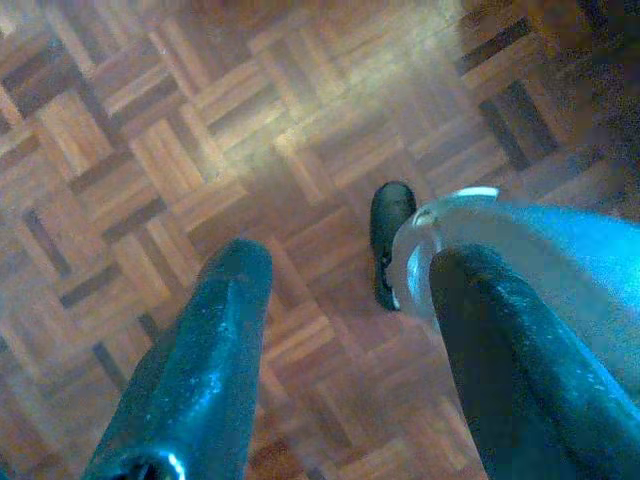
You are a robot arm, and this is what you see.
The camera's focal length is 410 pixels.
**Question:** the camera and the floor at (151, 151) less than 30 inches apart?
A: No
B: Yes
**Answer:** B: Yes

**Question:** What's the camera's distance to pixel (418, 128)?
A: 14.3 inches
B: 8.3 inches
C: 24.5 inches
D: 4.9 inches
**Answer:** C: 24.5 inches

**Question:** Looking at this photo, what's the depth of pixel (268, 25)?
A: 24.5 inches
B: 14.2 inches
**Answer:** A: 24.5 inches

